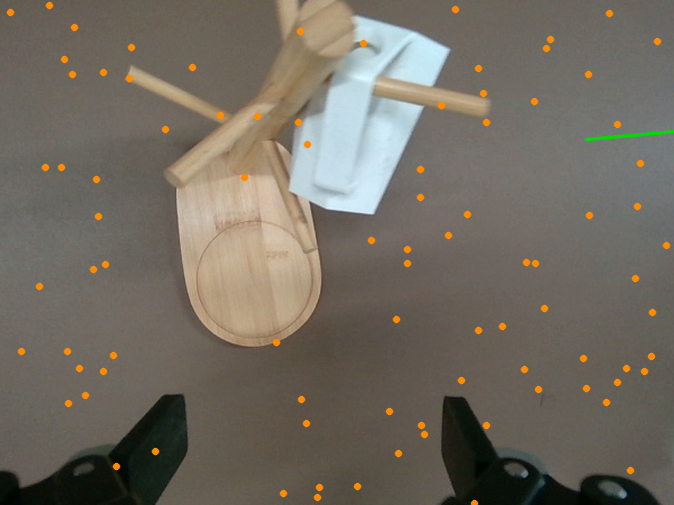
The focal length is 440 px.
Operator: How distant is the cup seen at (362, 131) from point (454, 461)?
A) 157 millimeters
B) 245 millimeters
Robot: A) 157 millimeters
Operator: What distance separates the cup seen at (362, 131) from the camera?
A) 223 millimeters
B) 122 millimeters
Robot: A) 223 millimeters
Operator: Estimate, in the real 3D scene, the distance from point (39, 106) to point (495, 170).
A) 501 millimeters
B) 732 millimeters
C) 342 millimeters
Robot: A) 501 millimeters
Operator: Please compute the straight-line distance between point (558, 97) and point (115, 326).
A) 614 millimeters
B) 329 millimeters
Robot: A) 614 millimeters
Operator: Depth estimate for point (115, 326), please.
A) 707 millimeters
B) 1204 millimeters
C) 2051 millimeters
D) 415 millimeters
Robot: D) 415 millimeters
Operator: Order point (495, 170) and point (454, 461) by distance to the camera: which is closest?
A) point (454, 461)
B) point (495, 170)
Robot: A) point (454, 461)
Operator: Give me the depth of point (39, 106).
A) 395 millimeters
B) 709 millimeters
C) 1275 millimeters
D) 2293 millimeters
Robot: A) 395 millimeters
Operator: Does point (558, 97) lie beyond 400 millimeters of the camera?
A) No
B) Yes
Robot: B) Yes
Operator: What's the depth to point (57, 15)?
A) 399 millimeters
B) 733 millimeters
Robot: A) 399 millimeters
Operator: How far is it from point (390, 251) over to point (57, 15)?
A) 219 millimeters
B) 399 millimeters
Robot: B) 399 millimeters
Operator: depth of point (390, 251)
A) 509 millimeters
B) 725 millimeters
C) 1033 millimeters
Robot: A) 509 millimeters
